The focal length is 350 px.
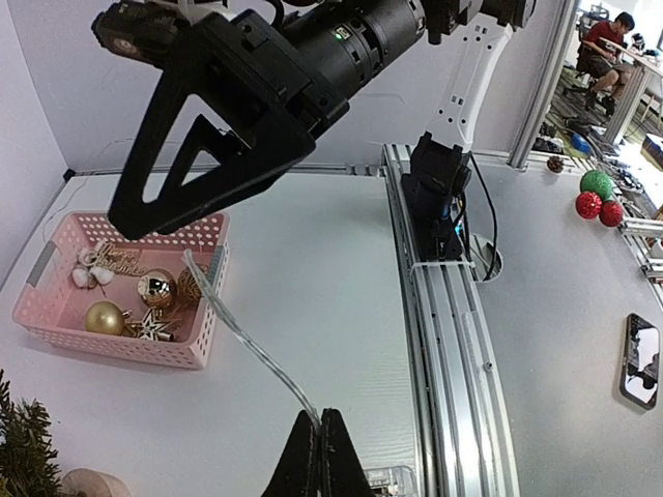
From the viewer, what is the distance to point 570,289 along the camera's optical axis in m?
0.488

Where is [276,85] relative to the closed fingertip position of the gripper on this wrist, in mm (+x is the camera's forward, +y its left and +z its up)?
(17, 15, 106)

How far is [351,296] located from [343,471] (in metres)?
0.427

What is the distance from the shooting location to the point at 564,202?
63.1 cm

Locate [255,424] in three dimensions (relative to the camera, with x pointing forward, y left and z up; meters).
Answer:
(0.366, 0.077, -0.210)

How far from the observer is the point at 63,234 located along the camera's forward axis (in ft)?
1.502

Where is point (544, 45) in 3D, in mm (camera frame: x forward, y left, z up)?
(503, -420, 373)

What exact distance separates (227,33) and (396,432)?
1.335ft

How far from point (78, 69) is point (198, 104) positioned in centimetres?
27.1

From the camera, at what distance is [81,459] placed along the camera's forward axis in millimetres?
308

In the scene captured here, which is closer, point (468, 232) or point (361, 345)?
point (361, 345)

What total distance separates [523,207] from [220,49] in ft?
2.191

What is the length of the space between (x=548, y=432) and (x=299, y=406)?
0.322 metres

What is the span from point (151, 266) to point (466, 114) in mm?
510

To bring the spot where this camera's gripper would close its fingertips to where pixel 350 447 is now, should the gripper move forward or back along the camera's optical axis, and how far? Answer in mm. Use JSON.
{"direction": "back", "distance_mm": 22}

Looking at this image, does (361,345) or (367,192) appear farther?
(367,192)

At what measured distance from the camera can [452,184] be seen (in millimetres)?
466

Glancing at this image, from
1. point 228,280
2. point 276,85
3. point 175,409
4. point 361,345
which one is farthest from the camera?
point 228,280

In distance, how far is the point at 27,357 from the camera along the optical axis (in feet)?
1.267

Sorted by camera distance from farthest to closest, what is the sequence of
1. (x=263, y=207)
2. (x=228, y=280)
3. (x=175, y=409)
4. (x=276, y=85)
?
(x=263, y=207) → (x=228, y=280) → (x=175, y=409) → (x=276, y=85)

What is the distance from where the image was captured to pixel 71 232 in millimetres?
476

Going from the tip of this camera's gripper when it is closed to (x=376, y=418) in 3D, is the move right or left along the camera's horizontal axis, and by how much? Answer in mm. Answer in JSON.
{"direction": "right", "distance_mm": 64}

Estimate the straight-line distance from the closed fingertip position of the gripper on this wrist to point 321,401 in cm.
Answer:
32.4

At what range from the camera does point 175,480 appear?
0.312 meters

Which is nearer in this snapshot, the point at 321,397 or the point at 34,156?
the point at 321,397

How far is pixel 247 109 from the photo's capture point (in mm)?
118

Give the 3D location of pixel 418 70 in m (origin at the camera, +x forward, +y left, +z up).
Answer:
(0.573, -0.174, 0.311)
